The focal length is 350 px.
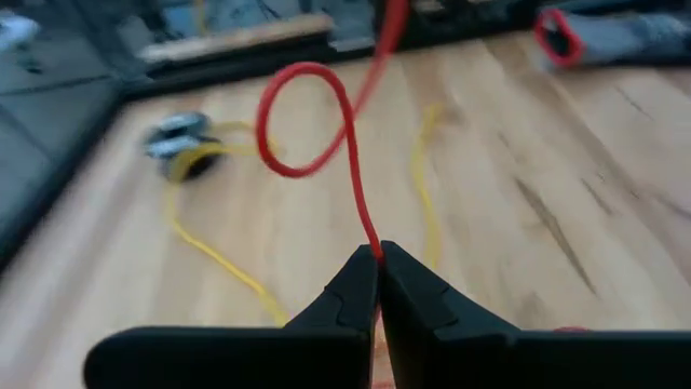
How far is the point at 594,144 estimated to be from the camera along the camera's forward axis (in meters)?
0.274

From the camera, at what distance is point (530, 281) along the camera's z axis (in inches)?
8.27

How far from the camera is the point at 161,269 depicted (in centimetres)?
26.4

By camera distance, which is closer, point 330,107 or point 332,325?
point 332,325

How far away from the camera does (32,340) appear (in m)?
0.242

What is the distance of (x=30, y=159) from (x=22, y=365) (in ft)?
7.235

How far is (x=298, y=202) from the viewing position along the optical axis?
0.286 metres

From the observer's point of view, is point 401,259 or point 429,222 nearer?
point 401,259

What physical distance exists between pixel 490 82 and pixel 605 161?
0.136m

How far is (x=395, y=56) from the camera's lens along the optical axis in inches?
16.50

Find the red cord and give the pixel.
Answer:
(323, 129)

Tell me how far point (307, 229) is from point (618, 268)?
202mm

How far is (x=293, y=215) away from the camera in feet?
0.909

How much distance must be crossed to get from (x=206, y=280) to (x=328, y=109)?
0.683 feet

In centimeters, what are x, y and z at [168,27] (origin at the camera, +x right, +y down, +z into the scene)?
(-126.3, -119.9, 244.0)

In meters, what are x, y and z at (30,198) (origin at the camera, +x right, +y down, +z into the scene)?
(-0.298, 0.000, 0.325)

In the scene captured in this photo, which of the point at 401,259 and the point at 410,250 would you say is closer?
the point at 401,259

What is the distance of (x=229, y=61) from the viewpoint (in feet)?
1.510
